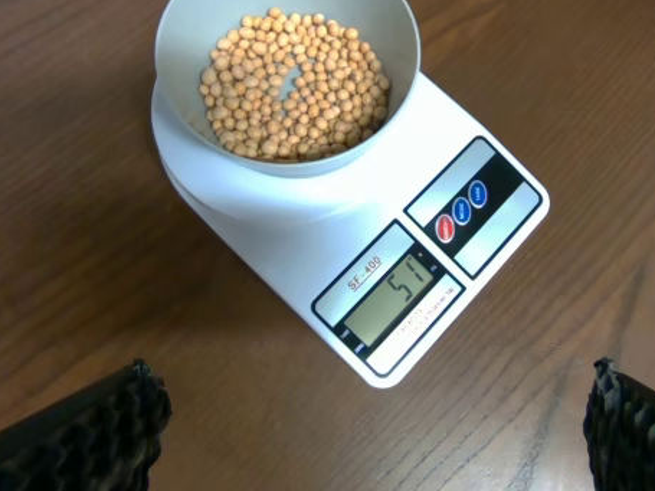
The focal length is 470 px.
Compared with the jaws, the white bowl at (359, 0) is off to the left.
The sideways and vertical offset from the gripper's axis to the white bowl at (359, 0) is 0.011 m to the left and 0.074 m up.
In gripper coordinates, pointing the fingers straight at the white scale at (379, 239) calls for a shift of 0.001 m to the left and 0.044 m down.
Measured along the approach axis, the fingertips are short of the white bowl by 0.199 m.
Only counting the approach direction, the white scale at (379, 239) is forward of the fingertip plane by 0.158 m.
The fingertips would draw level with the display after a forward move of 0.143 m.
